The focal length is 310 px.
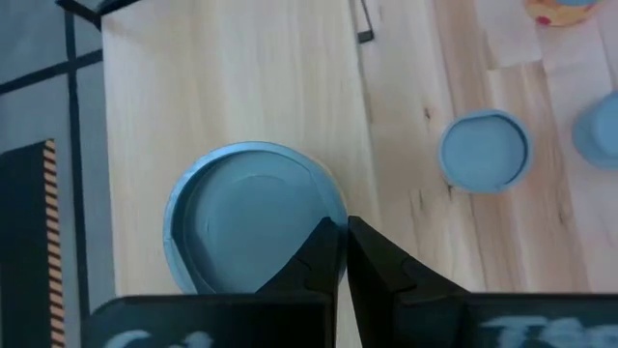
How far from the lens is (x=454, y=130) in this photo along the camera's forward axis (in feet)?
0.805

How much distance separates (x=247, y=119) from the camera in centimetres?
19.9

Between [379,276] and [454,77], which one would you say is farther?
[454,77]

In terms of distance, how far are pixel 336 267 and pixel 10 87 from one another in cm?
256.1

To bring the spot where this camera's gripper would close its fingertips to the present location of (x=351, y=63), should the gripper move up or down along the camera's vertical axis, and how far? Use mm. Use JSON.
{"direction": "up", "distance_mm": 84}

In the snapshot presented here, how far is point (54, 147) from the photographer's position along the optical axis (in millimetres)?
1669

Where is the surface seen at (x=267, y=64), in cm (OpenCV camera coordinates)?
(-2.8, -7.1, 19.7)

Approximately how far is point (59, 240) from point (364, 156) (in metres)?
1.994

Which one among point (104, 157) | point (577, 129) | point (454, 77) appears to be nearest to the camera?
point (577, 129)

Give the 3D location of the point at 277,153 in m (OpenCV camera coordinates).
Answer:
(-0.012, -0.009, 0.112)

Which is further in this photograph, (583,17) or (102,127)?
(102,127)

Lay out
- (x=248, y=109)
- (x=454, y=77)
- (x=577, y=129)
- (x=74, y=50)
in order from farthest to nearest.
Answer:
1. (x=74, y=50)
2. (x=454, y=77)
3. (x=577, y=129)
4. (x=248, y=109)

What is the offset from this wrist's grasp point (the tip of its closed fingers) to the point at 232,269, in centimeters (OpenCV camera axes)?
(-4.2, 1.7, 1.4)

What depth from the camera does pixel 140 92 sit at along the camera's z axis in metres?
0.225

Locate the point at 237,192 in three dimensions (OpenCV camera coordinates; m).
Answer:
(-0.029, 0.006, 0.122)

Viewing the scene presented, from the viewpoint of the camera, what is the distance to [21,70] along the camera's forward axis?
180.4 cm

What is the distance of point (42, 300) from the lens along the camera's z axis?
5.307ft

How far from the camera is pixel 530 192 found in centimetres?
27.1

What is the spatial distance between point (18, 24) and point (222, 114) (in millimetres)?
2489

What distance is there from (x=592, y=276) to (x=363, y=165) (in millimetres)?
235

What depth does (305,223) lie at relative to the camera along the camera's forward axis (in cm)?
11.7

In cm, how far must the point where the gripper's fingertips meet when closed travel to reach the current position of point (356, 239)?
2.3

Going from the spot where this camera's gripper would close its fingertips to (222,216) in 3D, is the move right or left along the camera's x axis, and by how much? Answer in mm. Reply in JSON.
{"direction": "left", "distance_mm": 45}

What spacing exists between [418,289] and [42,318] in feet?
7.269

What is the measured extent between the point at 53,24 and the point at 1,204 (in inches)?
41.84

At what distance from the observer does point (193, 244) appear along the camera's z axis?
0.125 metres
